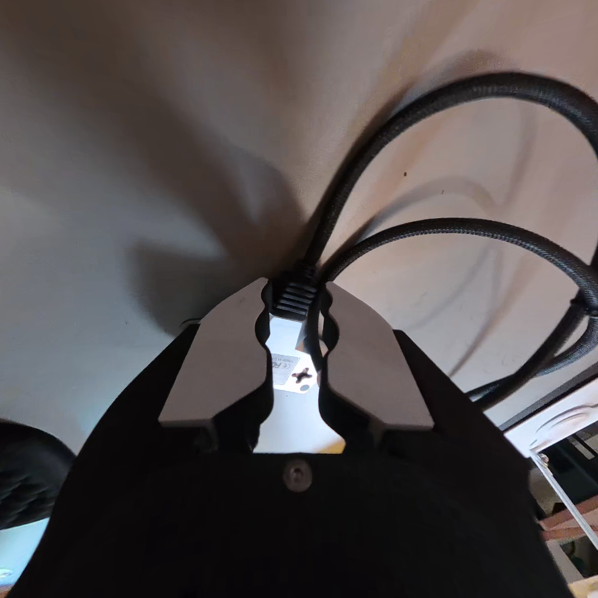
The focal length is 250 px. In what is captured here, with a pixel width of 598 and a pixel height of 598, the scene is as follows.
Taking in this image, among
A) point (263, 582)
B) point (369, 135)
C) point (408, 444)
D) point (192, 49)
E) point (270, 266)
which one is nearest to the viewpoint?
point (263, 582)

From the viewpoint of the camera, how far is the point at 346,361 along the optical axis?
0.080 m

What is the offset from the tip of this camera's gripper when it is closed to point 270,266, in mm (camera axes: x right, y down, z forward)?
(-15, -10, -3)

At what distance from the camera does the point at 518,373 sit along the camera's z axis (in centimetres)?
15.6

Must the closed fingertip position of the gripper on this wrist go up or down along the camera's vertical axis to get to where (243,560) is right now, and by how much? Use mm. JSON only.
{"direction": "down", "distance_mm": 49}

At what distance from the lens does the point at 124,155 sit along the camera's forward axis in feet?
0.329

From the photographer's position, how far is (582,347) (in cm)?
13.6

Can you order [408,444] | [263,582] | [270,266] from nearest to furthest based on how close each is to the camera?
[263,582], [408,444], [270,266]

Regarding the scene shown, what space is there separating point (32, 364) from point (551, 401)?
52.9 centimetres

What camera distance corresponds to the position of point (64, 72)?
85mm

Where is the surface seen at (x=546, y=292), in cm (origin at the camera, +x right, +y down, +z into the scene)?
(19.8, -0.5, 20.1)

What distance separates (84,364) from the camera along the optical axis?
6.04 inches

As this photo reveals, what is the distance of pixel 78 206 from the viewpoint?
0.351 feet

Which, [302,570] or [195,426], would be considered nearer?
[302,570]

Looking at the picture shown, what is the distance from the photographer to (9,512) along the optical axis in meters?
0.193

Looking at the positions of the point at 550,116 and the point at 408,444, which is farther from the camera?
the point at 550,116

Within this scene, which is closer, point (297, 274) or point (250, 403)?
point (250, 403)

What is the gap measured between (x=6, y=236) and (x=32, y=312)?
41 mm

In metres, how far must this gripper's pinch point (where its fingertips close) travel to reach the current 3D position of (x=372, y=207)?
0.058

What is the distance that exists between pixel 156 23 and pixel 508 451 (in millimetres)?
160

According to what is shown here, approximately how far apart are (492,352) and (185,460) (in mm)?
275

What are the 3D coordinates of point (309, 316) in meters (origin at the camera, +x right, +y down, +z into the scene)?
(0.006, 0.011, 0.153)

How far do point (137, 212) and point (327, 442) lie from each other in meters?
0.274

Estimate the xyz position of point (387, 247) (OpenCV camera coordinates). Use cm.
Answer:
(5.3, -3.0, 14.8)

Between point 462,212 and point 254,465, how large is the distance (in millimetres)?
163

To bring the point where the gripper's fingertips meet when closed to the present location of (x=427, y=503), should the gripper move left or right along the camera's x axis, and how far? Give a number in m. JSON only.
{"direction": "right", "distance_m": 0.025}

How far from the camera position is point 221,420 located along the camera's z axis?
0.063 metres
